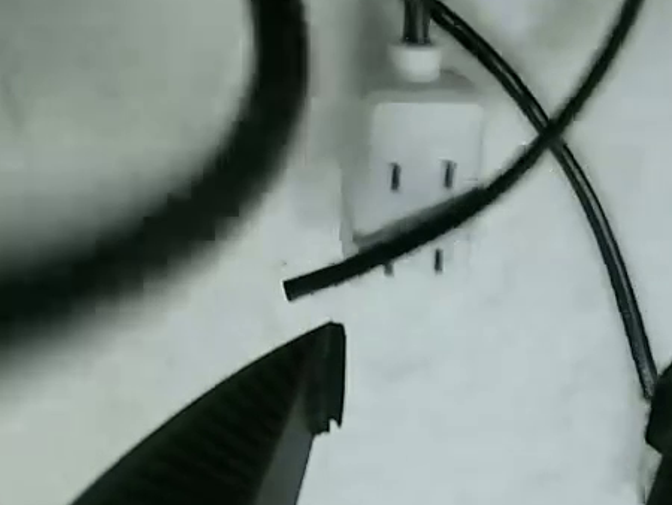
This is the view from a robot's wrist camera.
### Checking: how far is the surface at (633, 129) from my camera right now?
The distance from the camera to the surface at (633, 129) comes out to 16.8 cm.

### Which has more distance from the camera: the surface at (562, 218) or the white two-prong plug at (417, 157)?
For the white two-prong plug at (417, 157) versus the surface at (562, 218), the deeper object is the surface at (562, 218).

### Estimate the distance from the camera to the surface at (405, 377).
The depth of the surface at (405, 377) is 21.5 cm.

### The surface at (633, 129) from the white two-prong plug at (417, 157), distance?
A string stretched from the surface at (633, 129) to the white two-prong plug at (417, 157) would measure 6.5 cm.

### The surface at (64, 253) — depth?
The depth of the surface at (64, 253) is 19.7 cm.

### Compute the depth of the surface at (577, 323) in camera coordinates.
The depth of the surface at (577, 323) is 20.0 cm.

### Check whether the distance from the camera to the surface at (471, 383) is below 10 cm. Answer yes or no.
no

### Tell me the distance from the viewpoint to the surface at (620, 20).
The surface at (620, 20) is at a depth of 14.4 cm.

